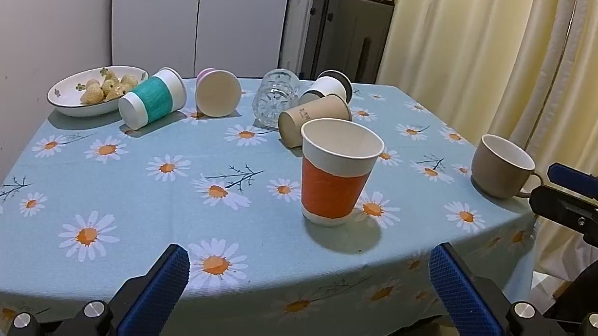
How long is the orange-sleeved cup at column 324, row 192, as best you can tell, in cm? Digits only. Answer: 10.5
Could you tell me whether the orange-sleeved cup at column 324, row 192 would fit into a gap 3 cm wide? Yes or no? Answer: no
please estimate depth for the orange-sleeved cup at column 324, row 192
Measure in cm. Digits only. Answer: 27.8
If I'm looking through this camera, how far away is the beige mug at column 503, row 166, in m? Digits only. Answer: 0.365
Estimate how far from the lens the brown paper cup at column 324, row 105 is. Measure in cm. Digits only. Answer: 41.7
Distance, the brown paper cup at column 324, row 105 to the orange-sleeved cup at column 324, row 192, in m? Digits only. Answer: 0.177
